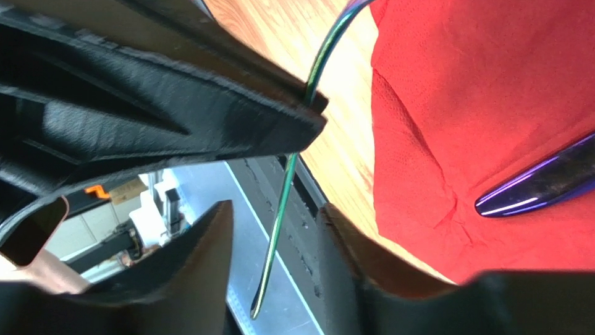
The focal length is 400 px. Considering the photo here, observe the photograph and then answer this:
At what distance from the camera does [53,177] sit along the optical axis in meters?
0.112

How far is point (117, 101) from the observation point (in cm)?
9.8

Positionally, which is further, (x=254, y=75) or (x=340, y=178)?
(x=340, y=178)

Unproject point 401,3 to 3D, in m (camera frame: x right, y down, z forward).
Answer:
(0.047, -0.075, 0.184)

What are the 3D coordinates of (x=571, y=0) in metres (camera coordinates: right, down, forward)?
(0.089, -0.054, 0.133)

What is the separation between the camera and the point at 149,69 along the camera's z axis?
0.090 meters

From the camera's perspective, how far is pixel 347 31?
9.07 inches

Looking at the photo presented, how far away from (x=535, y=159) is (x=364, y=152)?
0.110 meters

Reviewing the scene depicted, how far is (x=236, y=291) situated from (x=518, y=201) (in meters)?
0.613

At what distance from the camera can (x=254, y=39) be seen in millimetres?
326

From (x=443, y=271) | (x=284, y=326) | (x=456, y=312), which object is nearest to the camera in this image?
(x=456, y=312)

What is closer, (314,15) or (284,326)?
(314,15)

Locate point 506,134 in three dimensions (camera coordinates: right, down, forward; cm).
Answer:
(8.7, -1.4, 17.0)

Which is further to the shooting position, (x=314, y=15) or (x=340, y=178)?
(x=340, y=178)

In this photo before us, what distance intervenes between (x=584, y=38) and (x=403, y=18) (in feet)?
0.245

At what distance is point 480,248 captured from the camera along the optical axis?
20.6 cm

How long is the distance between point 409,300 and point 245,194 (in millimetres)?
439

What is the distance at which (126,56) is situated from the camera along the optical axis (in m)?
0.083

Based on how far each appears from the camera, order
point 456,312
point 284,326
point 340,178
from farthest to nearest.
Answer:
point 284,326 → point 340,178 → point 456,312

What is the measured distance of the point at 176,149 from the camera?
0.109 m

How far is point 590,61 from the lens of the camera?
0.135m

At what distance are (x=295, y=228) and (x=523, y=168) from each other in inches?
9.89

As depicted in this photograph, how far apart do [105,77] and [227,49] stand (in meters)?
0.030
